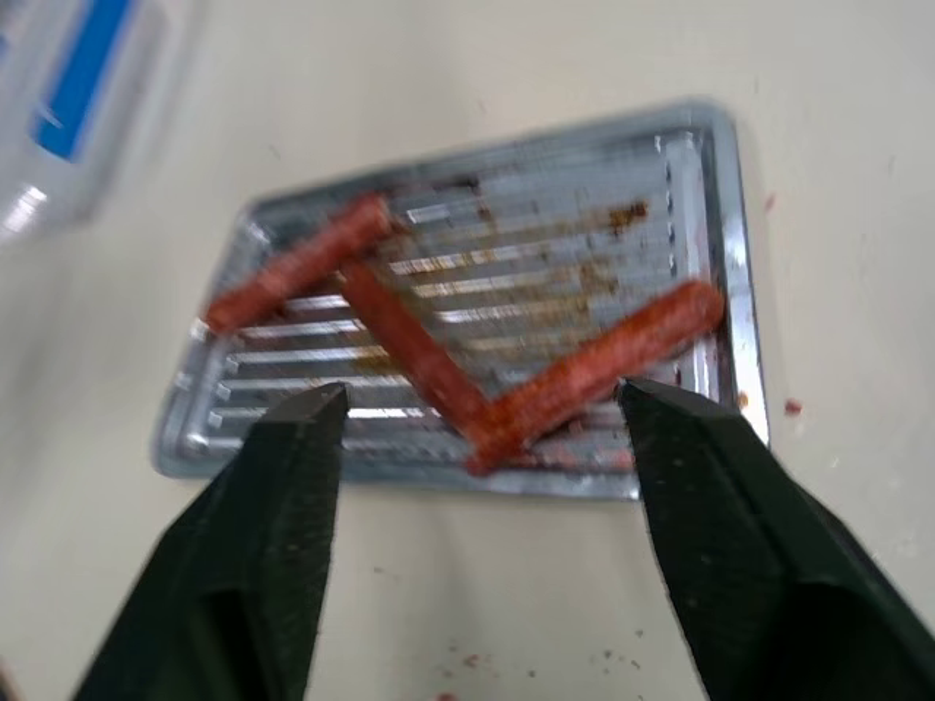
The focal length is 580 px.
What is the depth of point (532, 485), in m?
0.18
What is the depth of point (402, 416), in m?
0.21
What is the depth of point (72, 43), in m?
0.35
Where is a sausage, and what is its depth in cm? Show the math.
Position in the image: (365, 222)
Opposite edges: (210, 325), (387, 207)
Size in pixels = sqrt((387 - 210)^2 + (325 - 207)^2) = 213 px
Actual size: about 9.5 cm
Depth = focal length * actual size / size in pixels = 580 * 9.5 / 213 = 25.9 cm
